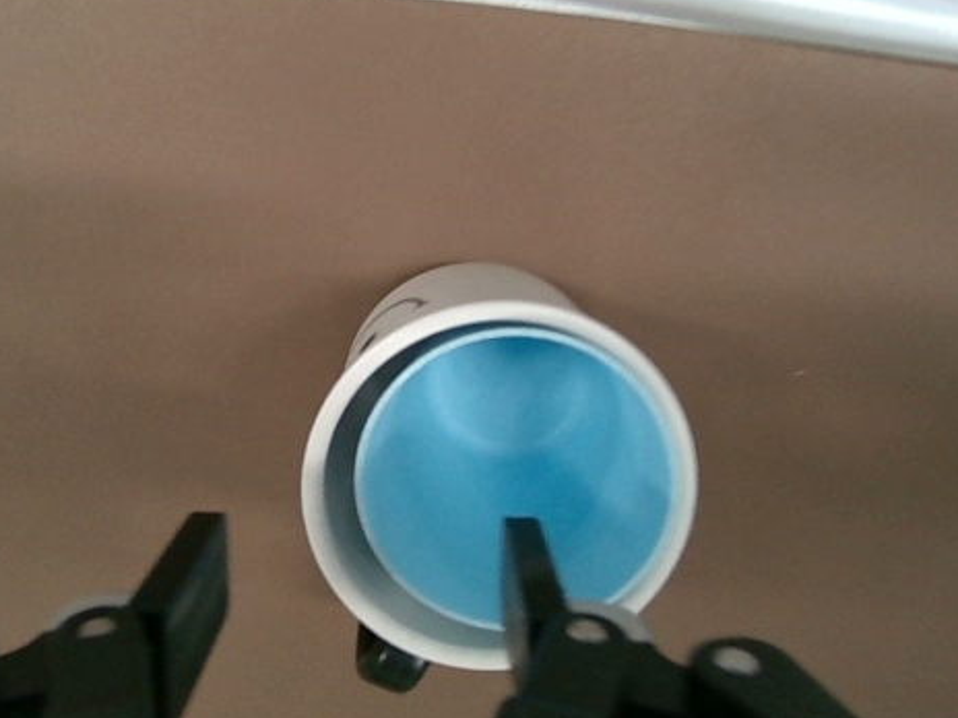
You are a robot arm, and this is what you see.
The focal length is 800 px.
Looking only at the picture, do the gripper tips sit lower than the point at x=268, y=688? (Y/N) N
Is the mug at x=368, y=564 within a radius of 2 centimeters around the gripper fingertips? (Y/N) N
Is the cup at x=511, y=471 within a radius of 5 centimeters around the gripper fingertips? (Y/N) N
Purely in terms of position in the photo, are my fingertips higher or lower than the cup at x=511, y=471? lower
